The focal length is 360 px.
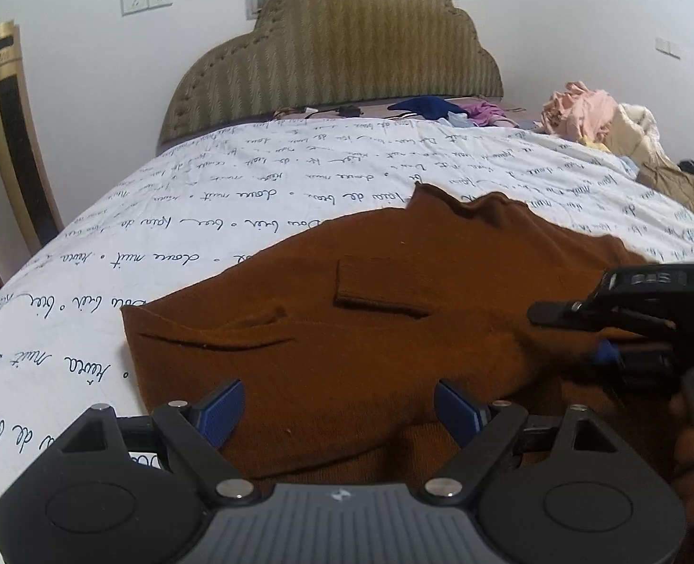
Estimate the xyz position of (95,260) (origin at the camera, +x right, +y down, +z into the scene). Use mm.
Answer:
(-254, -25, 295)

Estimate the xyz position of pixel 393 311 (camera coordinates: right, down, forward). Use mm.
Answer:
(34, 22, 258)

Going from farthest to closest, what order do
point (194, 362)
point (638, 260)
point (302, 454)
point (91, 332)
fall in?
1. point (638, 260)
2. point (91, 332)
3. point (194, 362)
4. point (302, 454)

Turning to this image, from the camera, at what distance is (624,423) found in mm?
163

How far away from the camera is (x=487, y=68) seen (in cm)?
188.1

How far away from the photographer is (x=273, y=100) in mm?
1189

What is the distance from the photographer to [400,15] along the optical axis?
4.318 feet

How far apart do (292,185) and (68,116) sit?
95.6 cm

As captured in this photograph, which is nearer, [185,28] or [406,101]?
[185,28]

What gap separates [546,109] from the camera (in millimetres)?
1122

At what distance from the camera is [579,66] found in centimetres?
159.0

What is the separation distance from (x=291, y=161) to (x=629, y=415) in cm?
52.8

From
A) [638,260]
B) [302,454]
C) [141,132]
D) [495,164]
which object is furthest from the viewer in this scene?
[141,132]

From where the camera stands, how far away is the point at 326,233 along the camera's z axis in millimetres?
348

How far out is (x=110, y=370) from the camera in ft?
0.676

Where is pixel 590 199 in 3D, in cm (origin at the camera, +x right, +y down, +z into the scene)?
(39.6, -13.8, 47.0)

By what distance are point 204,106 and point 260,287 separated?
1052 millimetres

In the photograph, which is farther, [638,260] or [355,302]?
[638,260]

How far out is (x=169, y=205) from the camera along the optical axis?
391 mm

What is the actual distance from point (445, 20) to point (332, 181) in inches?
68.11

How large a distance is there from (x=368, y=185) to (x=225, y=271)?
0.799ft

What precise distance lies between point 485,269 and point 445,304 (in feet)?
0.238

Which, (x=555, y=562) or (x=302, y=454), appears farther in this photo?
(x=302, y=454)
